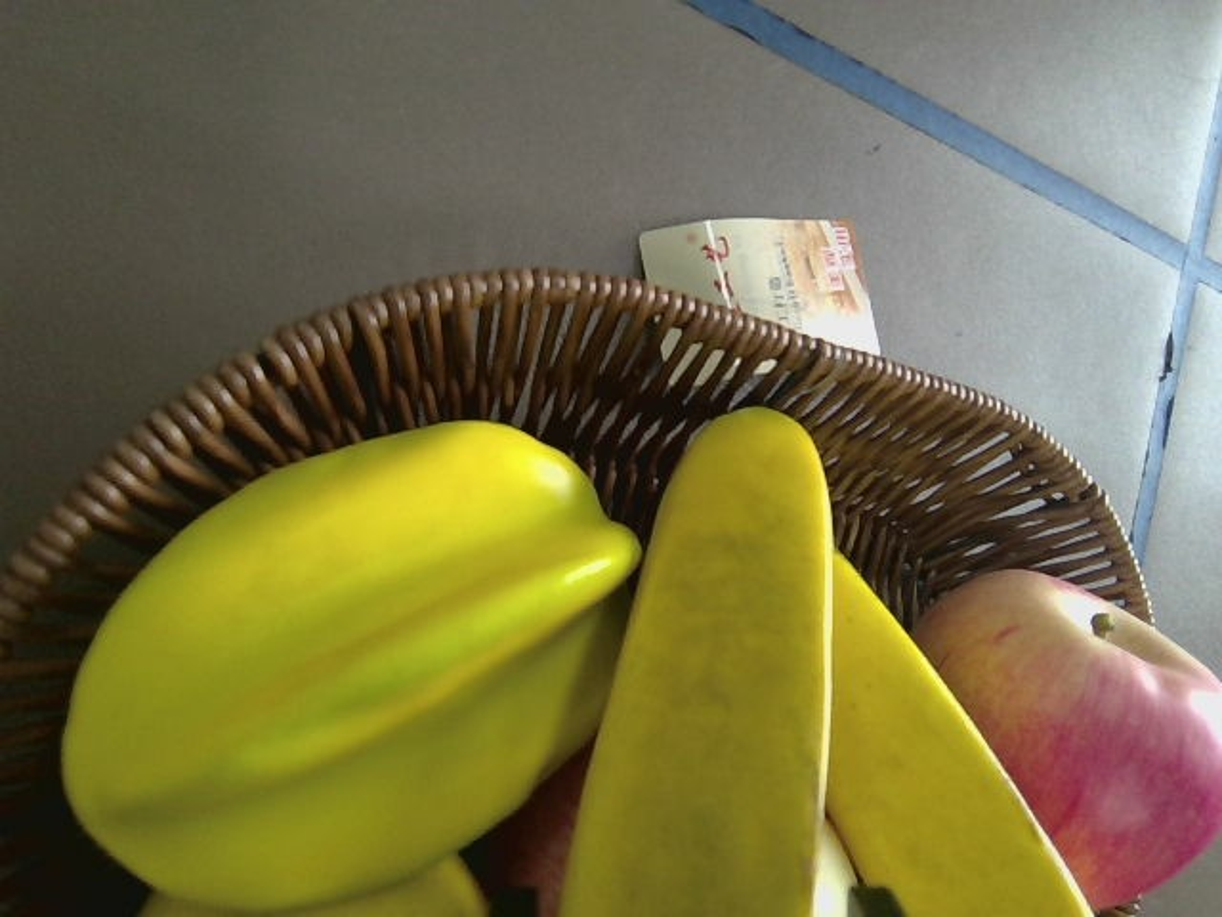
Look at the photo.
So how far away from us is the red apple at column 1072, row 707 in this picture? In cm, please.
20.2 cm from the camera.

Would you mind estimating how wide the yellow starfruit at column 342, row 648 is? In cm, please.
Close to 6.9 cm.

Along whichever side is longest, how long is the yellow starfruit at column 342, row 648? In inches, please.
Somewhere around 3.9 in.

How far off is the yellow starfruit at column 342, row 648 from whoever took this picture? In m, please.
It's about 0.131 m away.

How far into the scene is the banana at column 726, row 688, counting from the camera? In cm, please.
13.7 cm from the camera.

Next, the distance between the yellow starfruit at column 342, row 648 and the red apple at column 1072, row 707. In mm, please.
My estimate is 164 mm.

